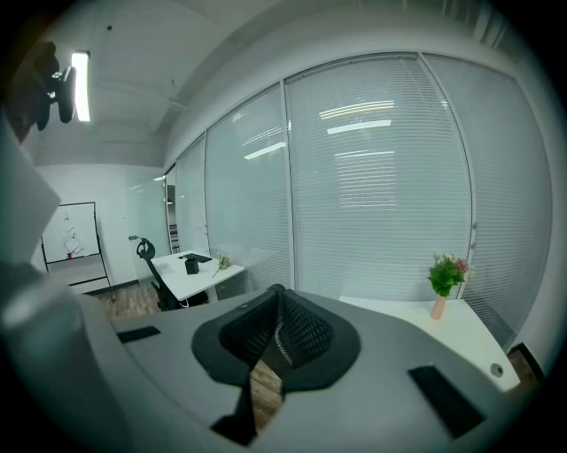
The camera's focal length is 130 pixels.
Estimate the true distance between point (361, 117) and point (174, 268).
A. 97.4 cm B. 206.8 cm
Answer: B
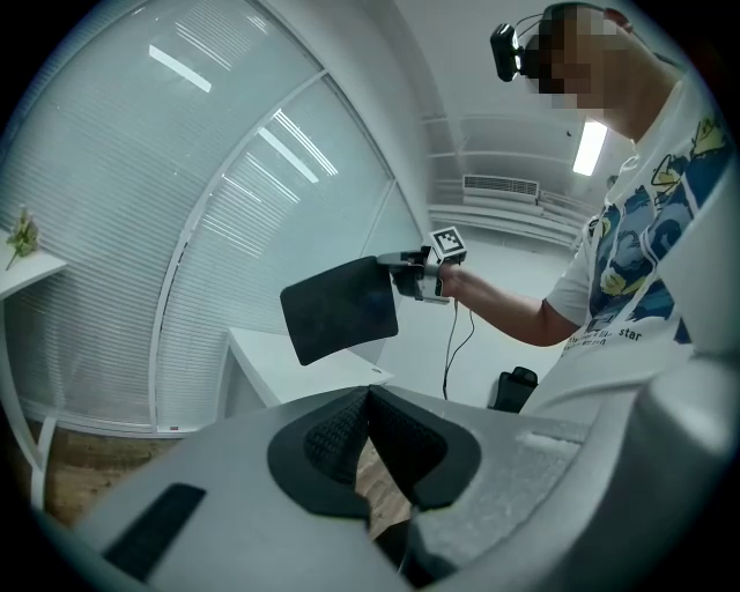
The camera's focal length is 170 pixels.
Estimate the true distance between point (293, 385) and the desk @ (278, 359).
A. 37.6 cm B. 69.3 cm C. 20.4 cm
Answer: C
